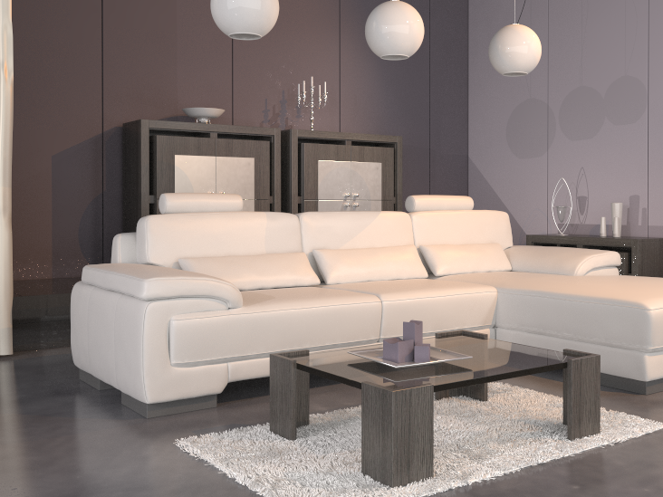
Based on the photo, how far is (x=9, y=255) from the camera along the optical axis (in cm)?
432

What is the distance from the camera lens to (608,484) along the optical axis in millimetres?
2276

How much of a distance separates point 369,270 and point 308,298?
800mm

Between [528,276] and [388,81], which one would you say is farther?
[388,81]

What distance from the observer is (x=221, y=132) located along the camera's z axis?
579 centimetres

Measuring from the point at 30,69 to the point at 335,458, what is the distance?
13.1ft

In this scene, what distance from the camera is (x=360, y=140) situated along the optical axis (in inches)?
254

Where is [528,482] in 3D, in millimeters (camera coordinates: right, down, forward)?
(568, 673, 2313)

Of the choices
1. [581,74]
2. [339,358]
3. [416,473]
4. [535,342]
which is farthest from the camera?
[581,74]

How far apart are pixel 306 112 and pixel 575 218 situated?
2399 millimetres

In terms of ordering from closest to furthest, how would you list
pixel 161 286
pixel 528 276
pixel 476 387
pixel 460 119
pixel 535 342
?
pixel 161 286 < pixel 476 387 < pixel 535 342 < pixel 528 276 < pixel 460 119

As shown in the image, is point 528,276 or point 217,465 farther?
point 528,276

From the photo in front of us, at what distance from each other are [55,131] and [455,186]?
3.65m

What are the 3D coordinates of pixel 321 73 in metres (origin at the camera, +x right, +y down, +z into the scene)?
(-0.09, -1.46, 6.67)

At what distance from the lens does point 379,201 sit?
6.54m

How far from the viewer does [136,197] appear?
5.55m

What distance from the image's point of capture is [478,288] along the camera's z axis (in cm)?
393

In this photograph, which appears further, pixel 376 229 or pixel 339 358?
pixel 376 229

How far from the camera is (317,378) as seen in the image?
147 inches

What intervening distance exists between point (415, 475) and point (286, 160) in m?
4.12

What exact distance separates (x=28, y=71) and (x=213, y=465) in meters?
3.82

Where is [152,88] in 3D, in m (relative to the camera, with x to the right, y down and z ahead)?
(-1.30, -1.17, 5.89)

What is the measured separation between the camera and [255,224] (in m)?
4.00
